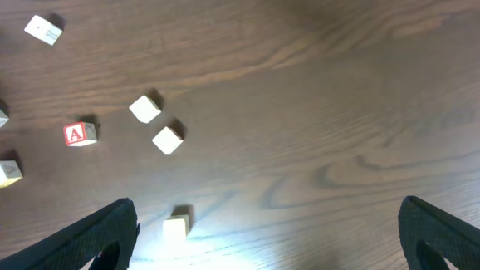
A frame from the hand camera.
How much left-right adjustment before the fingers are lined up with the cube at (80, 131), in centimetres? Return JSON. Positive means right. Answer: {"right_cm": -28.2}
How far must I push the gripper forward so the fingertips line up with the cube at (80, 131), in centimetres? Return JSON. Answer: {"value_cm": 29.1}
